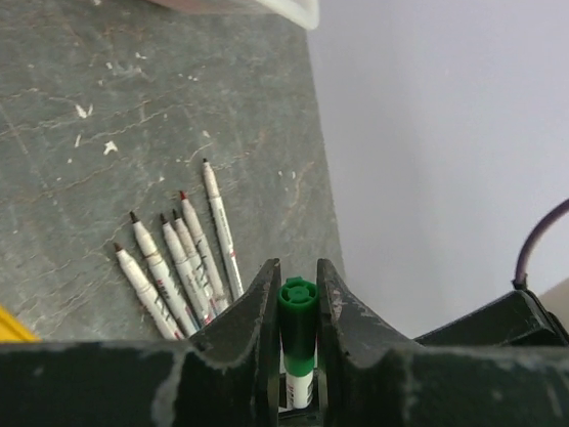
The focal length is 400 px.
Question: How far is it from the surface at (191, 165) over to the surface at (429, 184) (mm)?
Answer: around 487 mm

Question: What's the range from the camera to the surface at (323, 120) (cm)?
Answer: around 72 cm

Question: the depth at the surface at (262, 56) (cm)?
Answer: around 48 cm

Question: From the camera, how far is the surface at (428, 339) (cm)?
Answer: around 17 cm

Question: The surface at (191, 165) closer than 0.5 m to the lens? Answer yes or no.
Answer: yes

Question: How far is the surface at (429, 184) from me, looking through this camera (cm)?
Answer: around 68 cm

